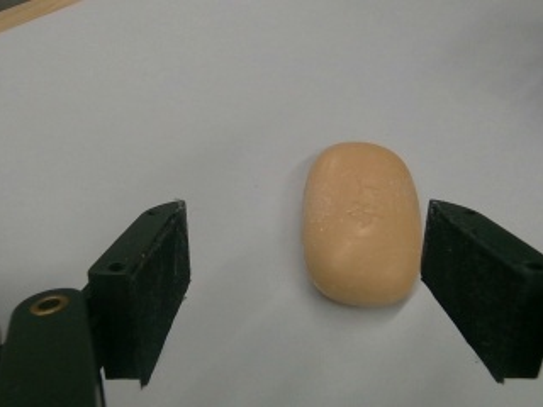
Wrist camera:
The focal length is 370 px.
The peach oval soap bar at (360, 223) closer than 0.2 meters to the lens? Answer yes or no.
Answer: Yes.
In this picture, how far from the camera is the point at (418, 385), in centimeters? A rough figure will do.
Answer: Looks like 16 centimeters.
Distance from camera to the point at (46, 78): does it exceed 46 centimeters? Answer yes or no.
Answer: No.
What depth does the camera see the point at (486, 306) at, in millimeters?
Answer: Roughly 76 millimeters.
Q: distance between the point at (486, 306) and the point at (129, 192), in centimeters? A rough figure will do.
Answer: The distance is about 19 centimeters.
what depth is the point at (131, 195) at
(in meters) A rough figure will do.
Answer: Somewhere near 0.21 meters.
